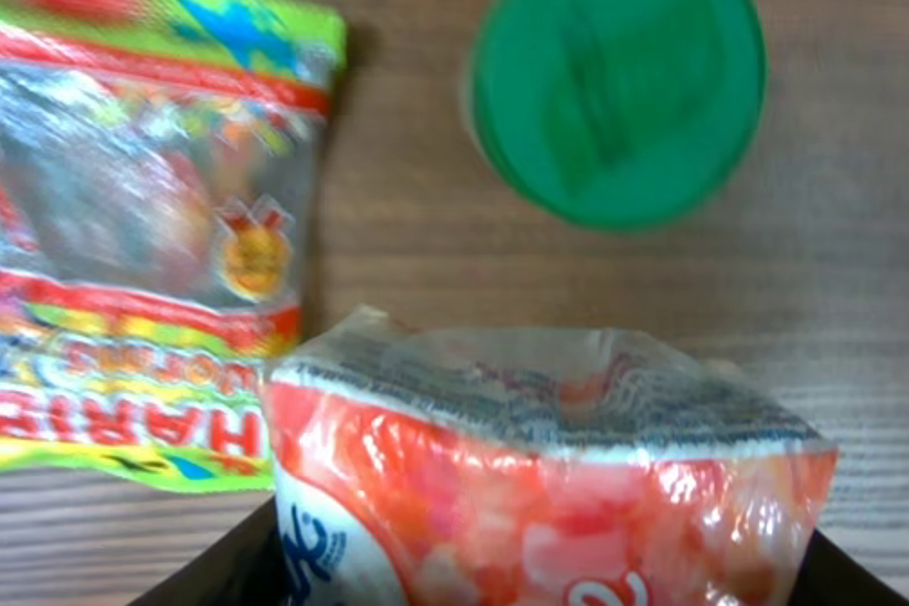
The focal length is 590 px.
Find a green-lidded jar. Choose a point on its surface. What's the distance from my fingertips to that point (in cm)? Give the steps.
Where the fingertips would meet: pixel (522, 490), depth: about 9.5 cm
Green-lidded jar: pixel (617, 83), depth: about 12.5 cm
Ahead = object depth - fingertip depth = 12.5 - 9.5 = 3.0 cm
Right of the fingertips: about 2.0 cm
Down from the fingertips: about -7.6 cm
Distance = sqrt(ahead^2 + right^2 + down^2) = sqrt(3.0^2 + 2.0^2 + (-7.6)^2) = 8.4 cm
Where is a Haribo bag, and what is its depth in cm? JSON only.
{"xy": [114, 228], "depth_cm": 17.6}
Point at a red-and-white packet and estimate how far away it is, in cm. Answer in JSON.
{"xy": [545, 462], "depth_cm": 6.2}
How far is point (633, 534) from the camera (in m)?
0.06
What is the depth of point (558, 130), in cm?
12.5
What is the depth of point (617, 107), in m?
0.13
